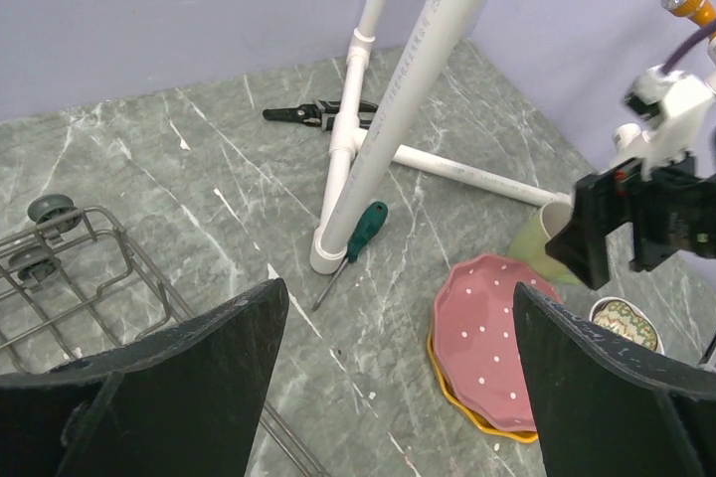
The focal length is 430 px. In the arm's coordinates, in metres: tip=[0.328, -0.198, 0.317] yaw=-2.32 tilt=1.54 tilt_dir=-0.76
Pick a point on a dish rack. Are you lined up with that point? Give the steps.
Dish rack: pixel (38, 252)
Spot straight below the gripper: (294, 451)
Offset right in the picture: about -0.228 m
Offset up in the picture: about 0.117 m
Picture right, in the arm's axes = (cos(yaw), sin(yaw)) = (cos(-2.32), sin(-2.32)) = (-0.681, -0.732)
Picture up, in the arm's axes = (-sin(yaw), cos(yaw)) = (0.732, -0.681)
Move = offset right * picture right + offset up * picture up = -0.228 * (-0.681, -0.732) + 0.117 * (0.732, -0.681) = (0.241, 0.087) m
Goal = tip + move = (0.328, -0.198) + (0.241, 0.087) = (0.569, -0.111) m
Distance to move = sqrt(0.241^2 + 0.087^2) = 0.256 m
Lined up (within 0.02 m)? 0.256 >= 0.02, so no
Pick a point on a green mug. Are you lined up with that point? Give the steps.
Green mug: pixel (548, 221)
Spot straight below the gripper: (294, 451)
Offset right in the picture: about 0.252 m
Offset up in the picture: about 0.266 m
Picture right, in the arm's axes = (cos(yaw), sin(yaw)) = (cos(-2.32), sin(-2.32)) = (-0.681, -0.732)
Picture up, in the arm's axes = (-sin(yaw), cos(yaw)) = (0.732, -0.681)
Move = offset right * picture right + offset up * picture up = 0.252 * (-0.681, -0.732) + 0.266 * (0.732, -0.681) = (0.023, -0.366) m
Goal = tip + move = (0.328, -0.198) + (0.023, -0.366) = (0.351, -0.564) m
Distance to move = sqrt(0.023^2 + (-0.366)^2) = 0.367 m
Lined up (within 0.02 m)? 0.367 >= 0.02, so no
